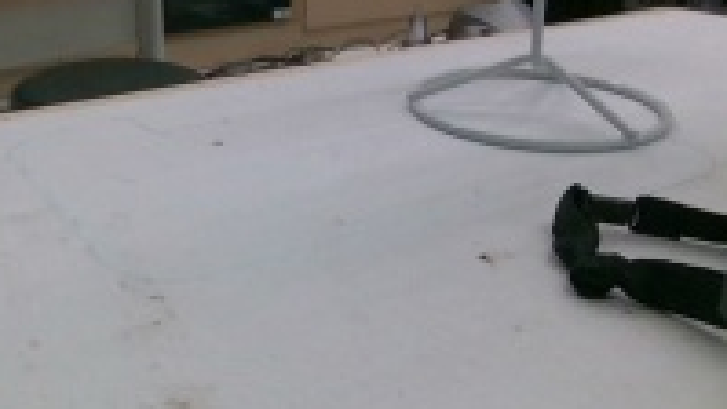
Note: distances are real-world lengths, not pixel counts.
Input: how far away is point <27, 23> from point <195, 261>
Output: 174.6 cm
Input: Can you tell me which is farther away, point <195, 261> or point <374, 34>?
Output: point <374, 34>
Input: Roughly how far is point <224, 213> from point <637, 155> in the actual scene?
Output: 20.0 cm
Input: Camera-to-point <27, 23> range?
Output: 179.0 cm
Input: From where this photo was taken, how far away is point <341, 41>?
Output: 315.7 cm
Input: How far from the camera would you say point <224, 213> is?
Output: 31.3 cm
